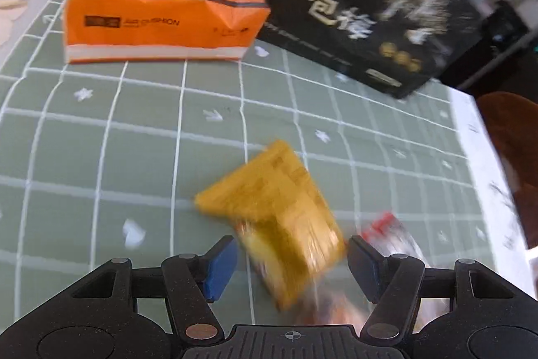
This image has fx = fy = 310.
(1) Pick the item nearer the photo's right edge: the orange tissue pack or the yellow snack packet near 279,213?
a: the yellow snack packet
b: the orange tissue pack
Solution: a
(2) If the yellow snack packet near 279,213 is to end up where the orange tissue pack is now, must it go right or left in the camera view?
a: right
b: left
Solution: b
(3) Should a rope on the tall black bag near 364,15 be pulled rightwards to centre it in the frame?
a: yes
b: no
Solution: b
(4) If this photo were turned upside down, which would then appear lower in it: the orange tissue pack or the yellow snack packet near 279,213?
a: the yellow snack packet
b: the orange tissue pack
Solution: b
